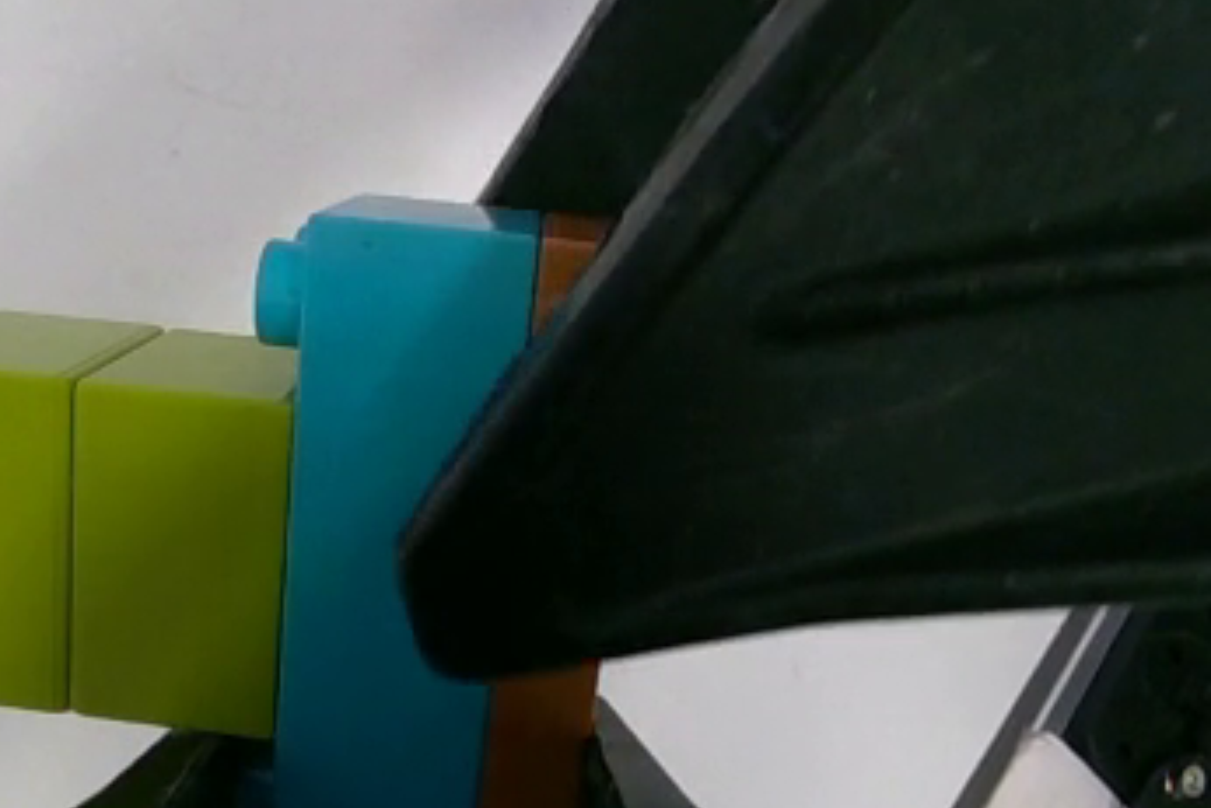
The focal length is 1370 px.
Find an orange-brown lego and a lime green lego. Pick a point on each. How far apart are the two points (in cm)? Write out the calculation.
Orange-brown lego: pixel (544, 711), depth: about 12.3 cm
Lime green lego: pixel (183, 421), depth: about 11.6 cm
Difference in the image plane: about 4.0 cm
Depth difference = 12.3 - 11.6 = 0.7 cm
Total distance = sqrt(difference in the image plane^2 + depth difference^2) = sqrt(4.0^2 + 0.7^2) = 4.1 cm
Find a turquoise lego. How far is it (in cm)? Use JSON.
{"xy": [404, 299], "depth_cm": 11.2}
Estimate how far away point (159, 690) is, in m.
0.124
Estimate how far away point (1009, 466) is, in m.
0.093
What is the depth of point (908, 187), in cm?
8.5
